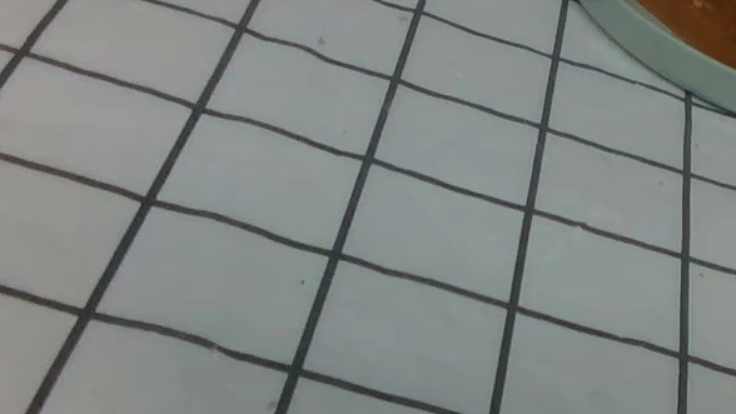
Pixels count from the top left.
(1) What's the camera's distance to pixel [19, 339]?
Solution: 24.3 centimetres
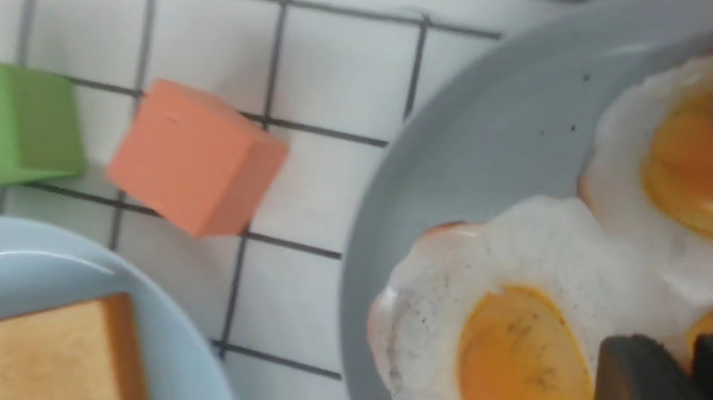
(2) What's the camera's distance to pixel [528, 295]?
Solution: 14.0 centimetres
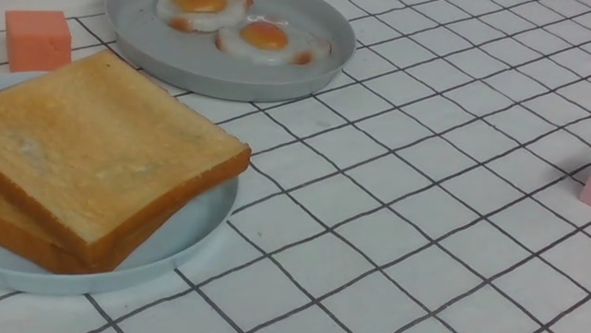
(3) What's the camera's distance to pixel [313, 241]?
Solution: 47.3 centimetres
